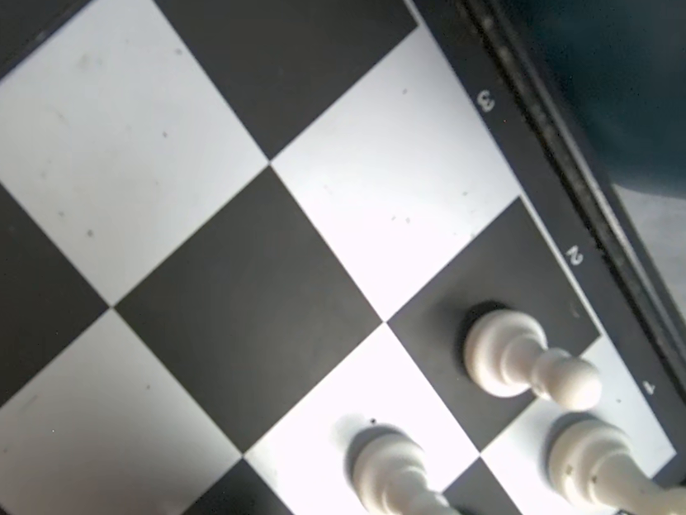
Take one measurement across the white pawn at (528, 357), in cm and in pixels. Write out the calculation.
Actual size ≈ 2.3 cm
Opposite edges: (464, 345), (598, 372)
Size in pixels = sqrt((598 - 464)^2 + (372 - 345)^2) = 137 px
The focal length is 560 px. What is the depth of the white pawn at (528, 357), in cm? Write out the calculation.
Distance from the camera = focal length * actual size / size in pixels = 560 * 2.3 / 137 = 9.4 cm
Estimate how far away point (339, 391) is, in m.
0.11
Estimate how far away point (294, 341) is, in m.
0.10
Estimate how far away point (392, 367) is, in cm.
10.7
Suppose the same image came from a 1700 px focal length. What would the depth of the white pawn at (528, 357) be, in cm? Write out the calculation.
Distance from the camera = focal length * actual size / size in pixels = 1700 * 2.3 / 137 = 28.5 cm
